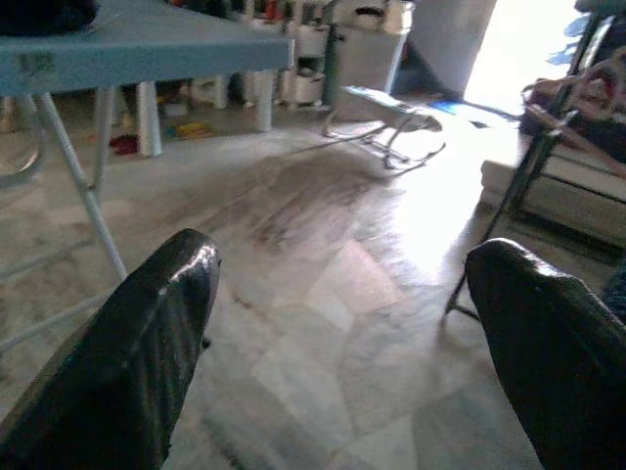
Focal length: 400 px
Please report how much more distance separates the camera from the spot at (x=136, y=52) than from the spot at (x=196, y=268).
Approximately 336mm.
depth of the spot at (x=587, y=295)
Approximately 70mm.
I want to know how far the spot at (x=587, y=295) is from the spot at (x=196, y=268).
Approximately 75mm.
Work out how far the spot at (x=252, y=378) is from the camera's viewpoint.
Approximately 884mm.
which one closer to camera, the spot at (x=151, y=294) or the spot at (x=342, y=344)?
The spot at (x=151, y=294).
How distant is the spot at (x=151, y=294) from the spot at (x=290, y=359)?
Approximately 914mm.
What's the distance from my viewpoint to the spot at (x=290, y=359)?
Approximately 935mm.
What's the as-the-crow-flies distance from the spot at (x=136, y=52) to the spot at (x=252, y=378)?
Approximately 697mm.
